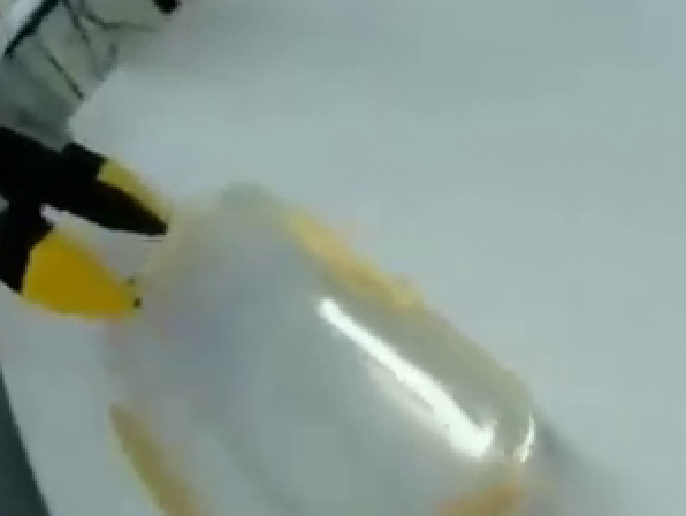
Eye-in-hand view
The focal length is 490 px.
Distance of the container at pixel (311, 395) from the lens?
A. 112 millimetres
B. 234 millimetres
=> B.
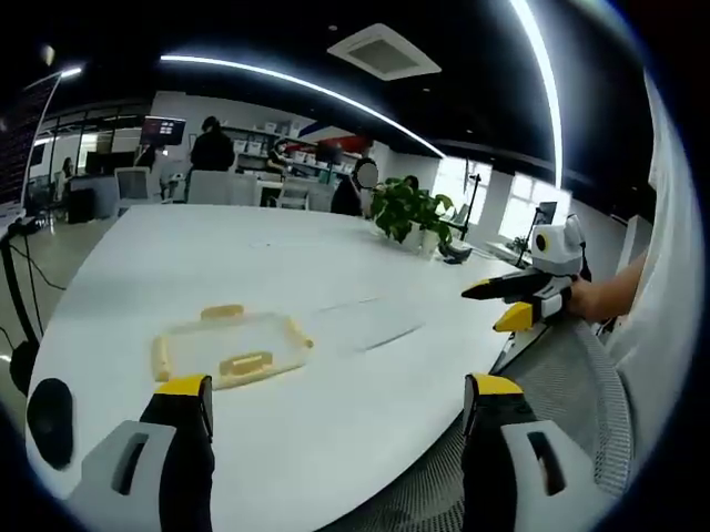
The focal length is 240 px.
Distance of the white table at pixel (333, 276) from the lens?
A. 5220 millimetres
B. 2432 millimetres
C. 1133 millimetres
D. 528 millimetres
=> D.
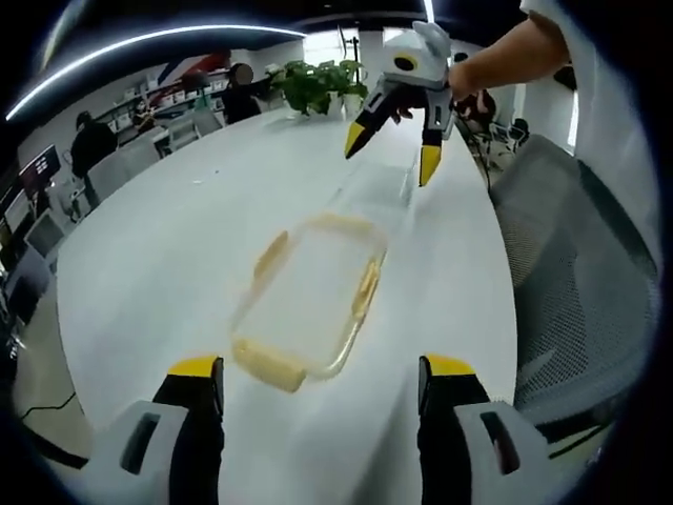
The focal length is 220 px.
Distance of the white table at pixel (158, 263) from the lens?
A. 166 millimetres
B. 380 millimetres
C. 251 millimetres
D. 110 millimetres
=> C.
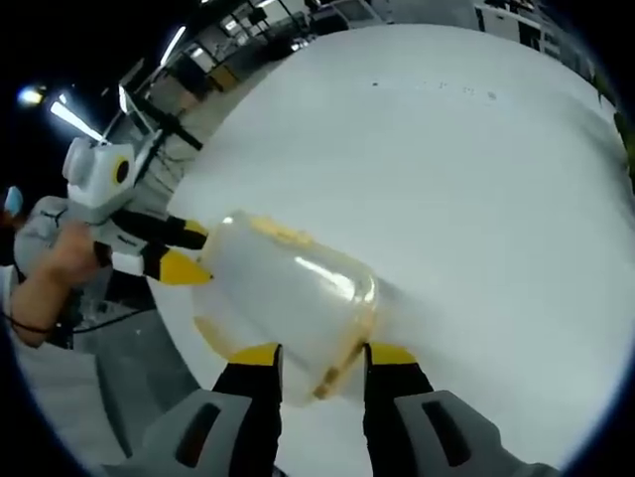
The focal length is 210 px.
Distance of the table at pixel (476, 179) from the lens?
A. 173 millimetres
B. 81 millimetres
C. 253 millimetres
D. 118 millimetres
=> A.
